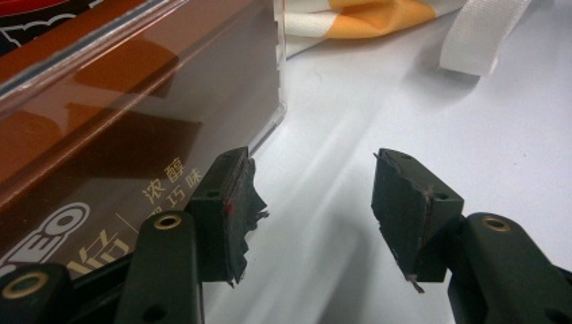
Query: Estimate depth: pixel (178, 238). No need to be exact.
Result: 6 centimetres
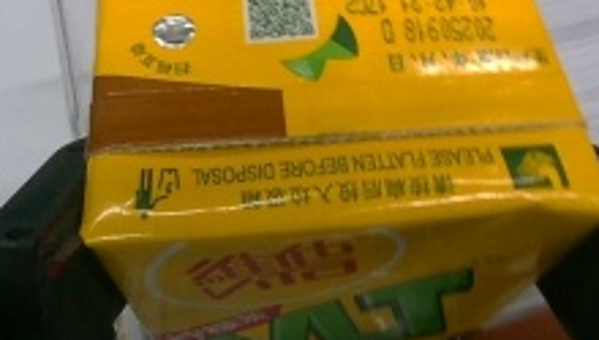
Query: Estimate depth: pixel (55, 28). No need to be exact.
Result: 22 centimetres
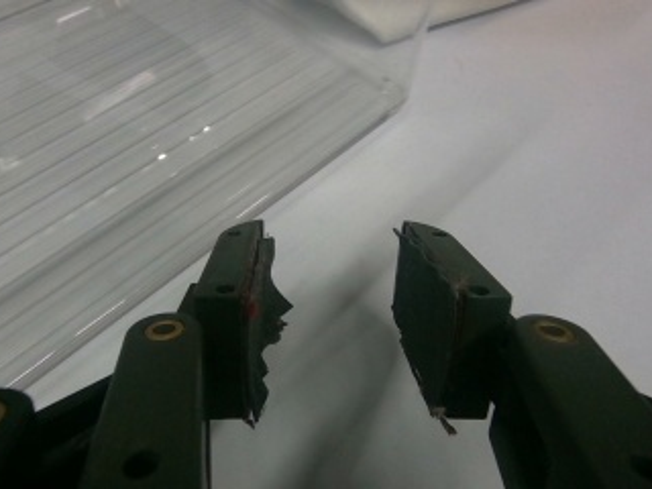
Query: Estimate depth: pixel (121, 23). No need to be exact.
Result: 18 centimetres
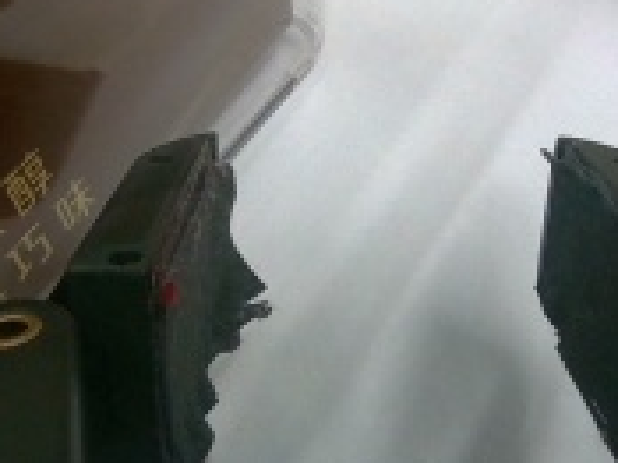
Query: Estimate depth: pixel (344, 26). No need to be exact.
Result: 15 centimetres
